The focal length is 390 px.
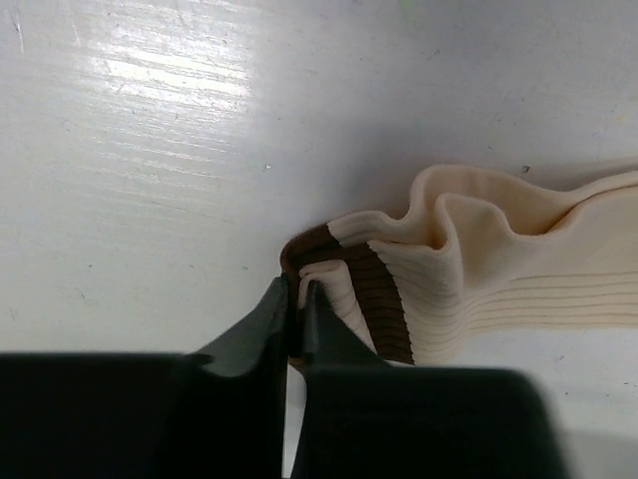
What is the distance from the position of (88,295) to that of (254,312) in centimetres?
11.0

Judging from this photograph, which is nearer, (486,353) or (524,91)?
(524,91)

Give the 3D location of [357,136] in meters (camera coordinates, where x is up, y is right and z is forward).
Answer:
(0.034, 0.013, 0.126)

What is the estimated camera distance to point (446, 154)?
0.130 meters

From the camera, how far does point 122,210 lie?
0.145m

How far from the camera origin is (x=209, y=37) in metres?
0.108

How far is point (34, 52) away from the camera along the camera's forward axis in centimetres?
11.1

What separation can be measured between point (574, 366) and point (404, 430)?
224mm

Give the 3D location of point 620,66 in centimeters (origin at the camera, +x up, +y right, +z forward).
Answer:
(5.1, 8.8, 11.2)

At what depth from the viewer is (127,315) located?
0.601 ft

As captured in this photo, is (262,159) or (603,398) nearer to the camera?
(262,159)

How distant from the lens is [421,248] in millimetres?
136

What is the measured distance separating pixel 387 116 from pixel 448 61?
0.075ft

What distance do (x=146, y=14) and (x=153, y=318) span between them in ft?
0.427

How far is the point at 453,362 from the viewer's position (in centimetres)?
19.0

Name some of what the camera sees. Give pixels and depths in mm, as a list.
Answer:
- folded brown-banded cuff (368, 294): 156 mm

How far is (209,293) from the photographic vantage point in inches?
6.81
